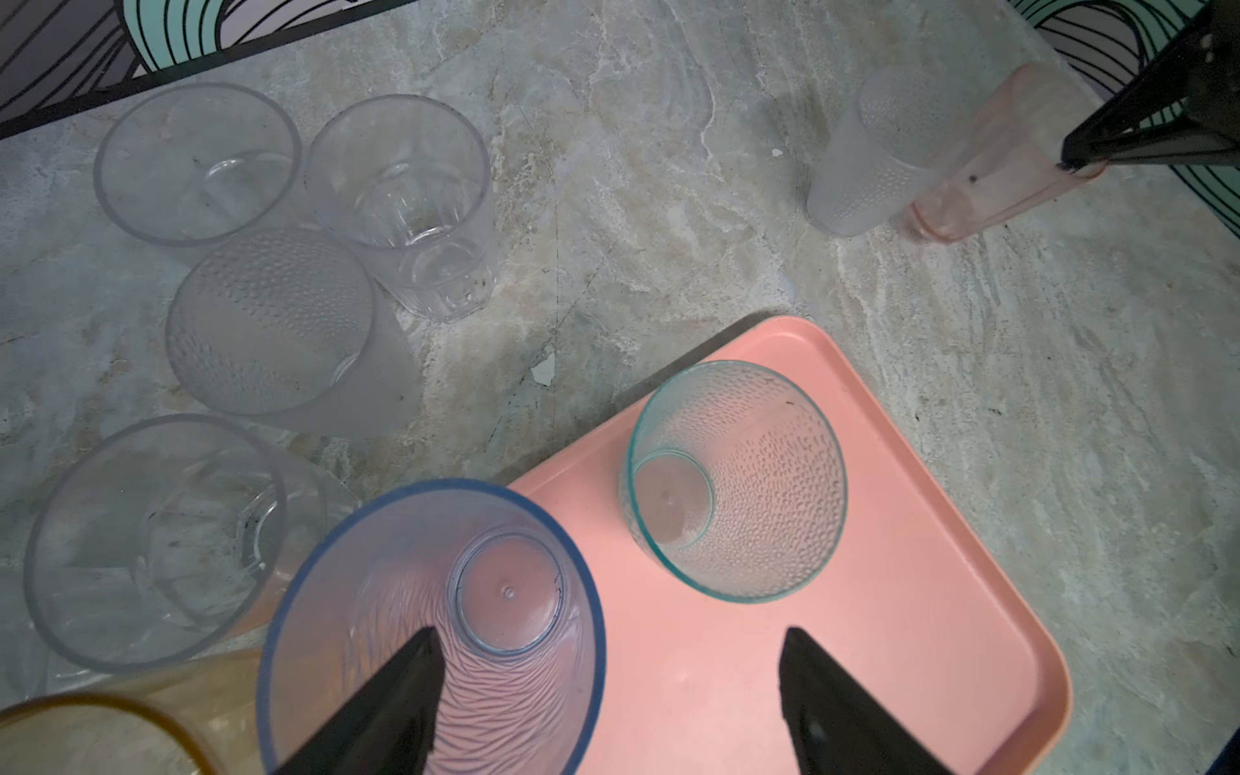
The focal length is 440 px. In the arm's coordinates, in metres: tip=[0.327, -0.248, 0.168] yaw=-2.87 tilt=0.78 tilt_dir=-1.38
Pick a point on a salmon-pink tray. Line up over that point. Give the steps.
Salmon-pink tray: pixel (910, 606)
Going straight down, the gripper lands at: (606, 624)
Gap right in the picture ≈ 0.193 m
Gap up in the picture ≈ -0.016 m (measured parallel to the ground, though from here the point appears above the landing spot)
Picture right, in the arm's axes = (cos(yaw), sin(yaw)) = (cos(-2.87), sin(-2.87)) = (-0.963, -0.268)
Picture up, in the arm's axes = (-sin(yaw), cos(yaw)) = (0.268, -0.963)
Move = gap right · picture right + gap up · picture up = 0.193 · (-0.963, -0.268) + (-0.016) · (0.268, -0.963) = (-0.190, -0.036) m
Goal = tip + move = (0.327, -0.248) + (-0.190, -0.036) = (0.137, -0.284) m
Distance to move = √((-0.190)² + (-0.036)²) = 0.193 m
Lined up before the move (within 0.02 m)? 0.193 ≥ 0.02, so no
